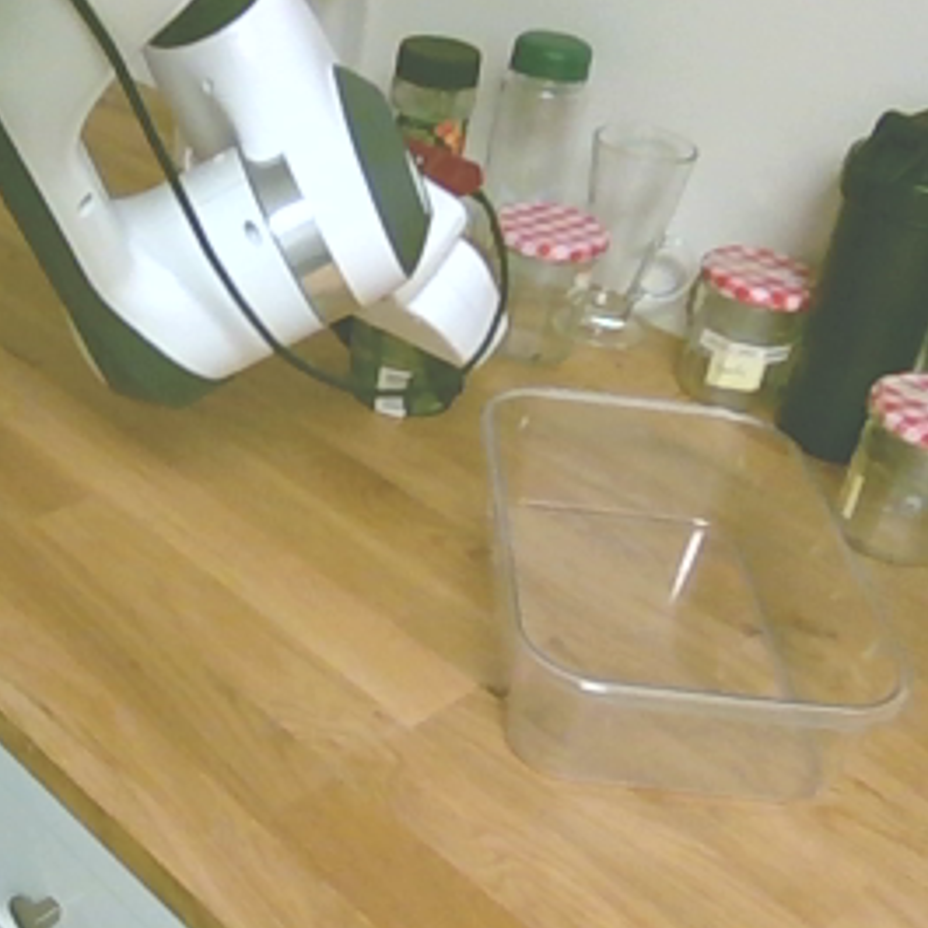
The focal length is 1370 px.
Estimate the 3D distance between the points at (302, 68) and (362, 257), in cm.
11.5
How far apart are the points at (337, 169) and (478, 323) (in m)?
0.15
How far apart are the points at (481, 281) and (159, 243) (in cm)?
20.4
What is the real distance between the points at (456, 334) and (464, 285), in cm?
2.7
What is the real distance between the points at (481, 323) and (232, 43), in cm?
22.4
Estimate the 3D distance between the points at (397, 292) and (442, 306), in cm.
3.4
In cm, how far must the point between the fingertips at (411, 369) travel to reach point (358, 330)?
4.4
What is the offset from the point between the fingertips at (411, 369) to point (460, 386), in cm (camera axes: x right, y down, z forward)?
2.8, 1.7, -3.9
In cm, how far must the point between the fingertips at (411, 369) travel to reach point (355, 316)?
5.2
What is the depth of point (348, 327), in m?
0.92
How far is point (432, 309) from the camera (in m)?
0.74
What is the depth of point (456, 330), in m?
0.75
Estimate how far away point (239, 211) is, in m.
0.62
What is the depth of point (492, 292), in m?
0.76
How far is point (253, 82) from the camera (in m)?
0.62
